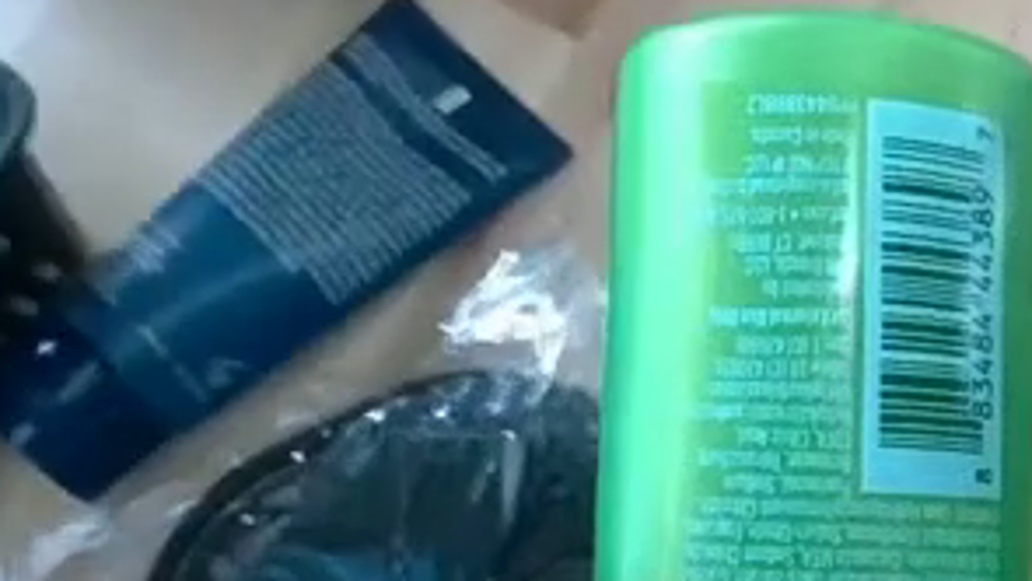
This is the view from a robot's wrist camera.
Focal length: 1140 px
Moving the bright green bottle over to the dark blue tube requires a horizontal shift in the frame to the left.
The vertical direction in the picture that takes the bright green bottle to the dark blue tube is up.
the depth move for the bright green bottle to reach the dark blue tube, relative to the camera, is farther
